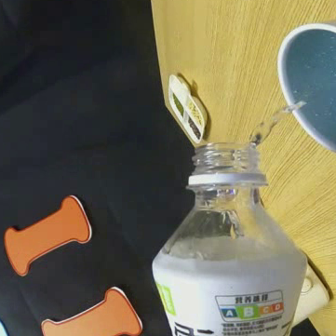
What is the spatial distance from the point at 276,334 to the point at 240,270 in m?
0.03

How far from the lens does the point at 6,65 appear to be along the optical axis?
3.336 feet

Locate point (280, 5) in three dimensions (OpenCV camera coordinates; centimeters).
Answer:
(10.3, -21.0, 27.1)

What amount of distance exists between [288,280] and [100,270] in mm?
736

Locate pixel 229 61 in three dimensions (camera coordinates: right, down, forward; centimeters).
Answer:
(8.3, -19.1, 43.6)

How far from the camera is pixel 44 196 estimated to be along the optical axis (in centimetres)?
88.6

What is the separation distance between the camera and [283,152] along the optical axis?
0.42 metres

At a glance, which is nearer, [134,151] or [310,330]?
[310,330]

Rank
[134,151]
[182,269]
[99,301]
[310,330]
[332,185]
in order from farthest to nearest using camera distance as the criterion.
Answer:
1. [134,151]
2. [99,301]
3. [310,330]
4. [332,185]
5. [182,269]

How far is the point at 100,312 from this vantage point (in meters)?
0.68

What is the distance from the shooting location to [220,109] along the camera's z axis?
0.54m

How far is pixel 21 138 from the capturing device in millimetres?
1039

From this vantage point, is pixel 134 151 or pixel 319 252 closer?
pixel 319 252

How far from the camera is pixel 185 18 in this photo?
1.575 feet

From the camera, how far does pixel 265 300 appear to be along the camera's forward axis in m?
0.08

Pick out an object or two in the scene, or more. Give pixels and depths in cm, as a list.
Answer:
- uncapped bottle [229, 318]: 7.7 cm

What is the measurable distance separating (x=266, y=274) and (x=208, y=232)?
24 millimetres

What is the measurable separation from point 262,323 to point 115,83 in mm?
1112
